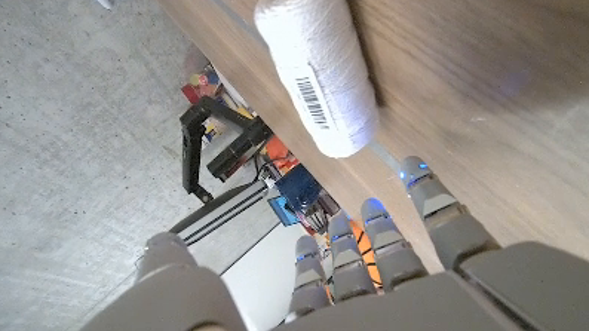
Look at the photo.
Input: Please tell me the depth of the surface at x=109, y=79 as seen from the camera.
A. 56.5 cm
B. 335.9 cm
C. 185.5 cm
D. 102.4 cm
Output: D. 102.4 cm
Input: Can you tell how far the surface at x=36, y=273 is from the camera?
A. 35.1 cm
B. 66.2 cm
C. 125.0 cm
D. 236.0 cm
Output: C. 125.0 cm
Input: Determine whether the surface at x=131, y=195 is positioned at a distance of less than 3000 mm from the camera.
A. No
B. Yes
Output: B. Yes
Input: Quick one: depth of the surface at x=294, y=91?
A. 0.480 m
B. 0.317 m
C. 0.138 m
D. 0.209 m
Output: D. 0.209 m
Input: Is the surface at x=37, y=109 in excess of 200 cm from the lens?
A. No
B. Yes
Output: A. No
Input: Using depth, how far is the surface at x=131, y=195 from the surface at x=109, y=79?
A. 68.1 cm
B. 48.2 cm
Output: B. 48.2 cm
